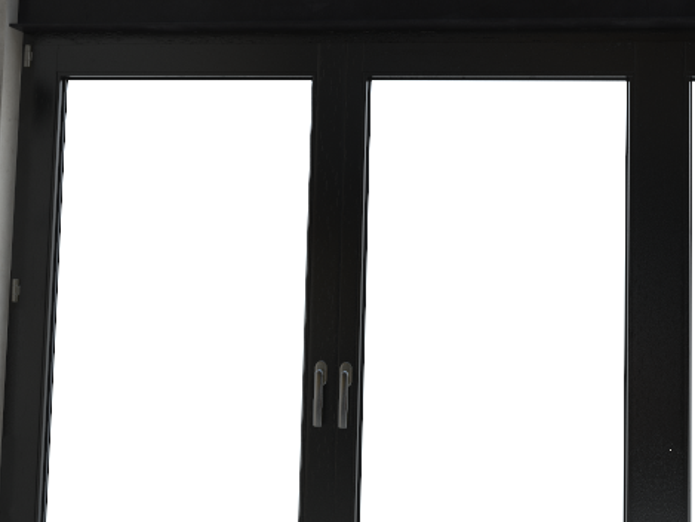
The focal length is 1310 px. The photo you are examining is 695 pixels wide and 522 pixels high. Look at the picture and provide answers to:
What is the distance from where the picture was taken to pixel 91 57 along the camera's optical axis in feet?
14.5

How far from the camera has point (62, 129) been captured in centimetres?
445

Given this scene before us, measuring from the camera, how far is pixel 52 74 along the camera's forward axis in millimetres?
4434

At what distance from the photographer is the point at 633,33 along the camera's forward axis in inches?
162

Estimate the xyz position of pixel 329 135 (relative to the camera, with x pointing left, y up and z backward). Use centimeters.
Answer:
(6, 41, -427)

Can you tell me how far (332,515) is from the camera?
4258 millimetres

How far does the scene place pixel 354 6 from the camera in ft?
13.8

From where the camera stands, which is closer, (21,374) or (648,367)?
(648,367)

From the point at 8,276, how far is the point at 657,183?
2.16 meters

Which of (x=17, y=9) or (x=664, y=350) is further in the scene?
(x=17, y=9)

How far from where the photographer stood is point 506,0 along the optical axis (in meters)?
4.13

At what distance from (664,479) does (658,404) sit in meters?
0.22

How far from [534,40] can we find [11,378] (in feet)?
6.82

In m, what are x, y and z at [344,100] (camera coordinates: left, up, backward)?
(0.01, 0.53, -4.26)

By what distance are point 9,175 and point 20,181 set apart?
0.18 feet

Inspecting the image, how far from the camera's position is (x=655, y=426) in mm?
4090

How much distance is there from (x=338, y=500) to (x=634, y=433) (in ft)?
3.09

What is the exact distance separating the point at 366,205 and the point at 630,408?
3.36ft

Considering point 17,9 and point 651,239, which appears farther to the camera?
point 17,9

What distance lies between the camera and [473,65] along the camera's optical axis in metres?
4.19

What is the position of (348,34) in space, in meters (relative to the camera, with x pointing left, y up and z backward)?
(-0.01, 0.74, -4.27)
